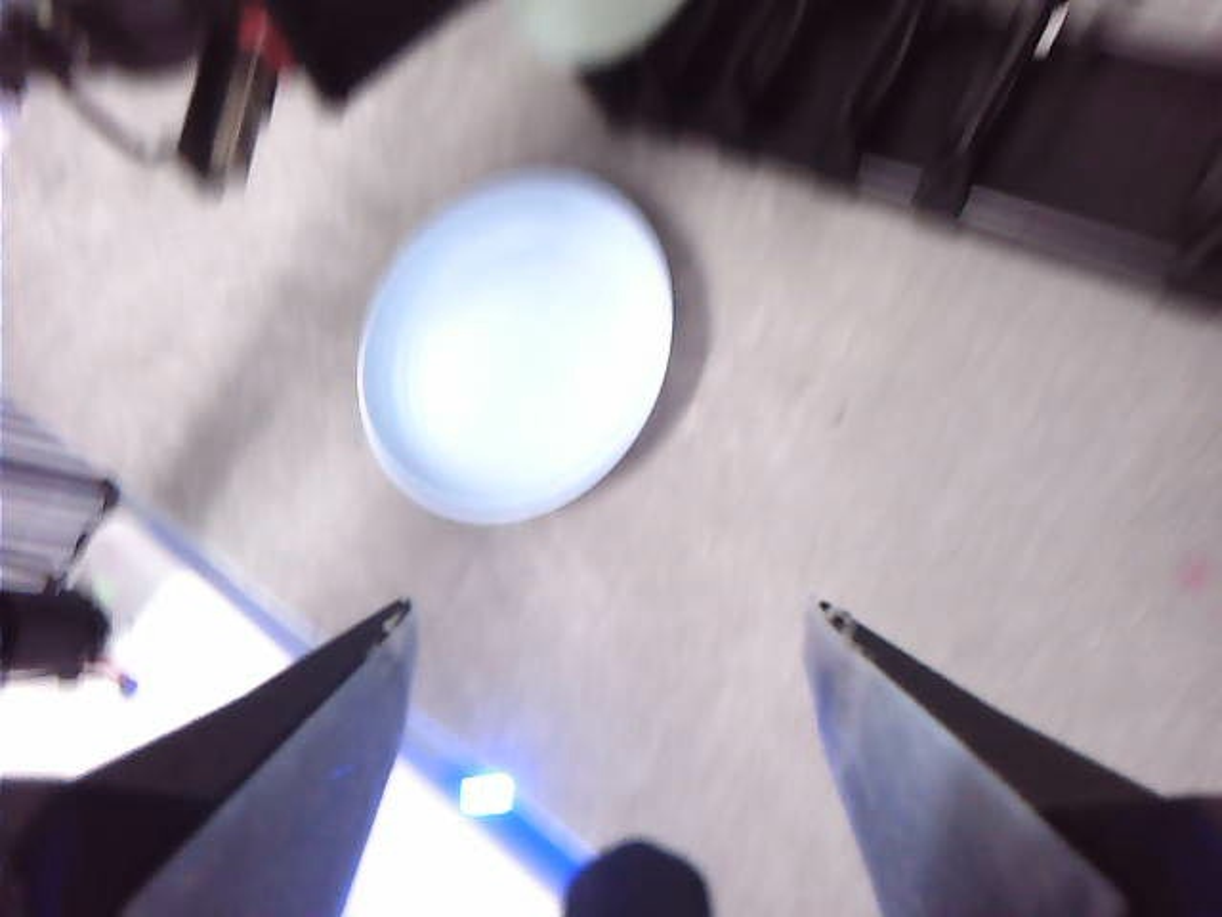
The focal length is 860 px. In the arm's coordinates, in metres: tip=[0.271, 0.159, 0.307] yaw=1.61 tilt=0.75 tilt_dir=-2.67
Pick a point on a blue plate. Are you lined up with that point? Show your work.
Blue plate: pixel (518, 342)
Spot straight below the gripper: (855, 690)
Offset right in the picture ≈ -0.178 m
Offset up in the picture ≈ 0.196 m
Picture right, in the arm's axes = (cos(yaw), sin(yaw)) = (cos(1.61), sin(1.61)) = (-0.039, 0.999)
Picture up, in the arm's axes = (-sin(yaw), cos(yaw)) = (-0.999, -0.039)
Move = offset right × picture right + offset up × picture up = -0.178 × (-0.039, 0.999) + 0.196 × (-0.999, -0.039) = (-0.189, -0.185) m
Target = tip + move = (0.271, 0.159) + (-0.189, -0.185) = (0.082, -0.026) m
Length of the move = √((-0.189)² + (-0.185)²) = 0.264 m
Lined up (within 0.02 m)? 0.264 ≥ 0.02, so no
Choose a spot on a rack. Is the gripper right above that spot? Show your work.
Rack: pixel (915, 107)
Spot straight below the gripper: (855, 690)
Offset right in the picture ≈ 0.051 m
Offset up in the picture ≈ 0.281 m
Picture right, in the arm's axes = (cos(yaw), sin(yaw)) = (cos(1.61), sin(1.61)) = (-0.039, 0.999)
Picture up, in the arm's axes = (-sin(yaw), cos(yaw)) = (-0.999, -0.039)
Move = offset right × picture right + offset up × picture up = 0.051 × (-0.039, 0.999) + 0.281 × (-0.999, -0.039) = (-0.283, 0.040) m
Target = tip + move = (0.271, 0.159) + (-0.283, 0.040) = (-0.012, 0.199) m
Length of the move = √((-0.283)² + 0.040²) = 0.286 m
Lined up (within 0.02 m)? 0.286 ≥ 0.02, so no
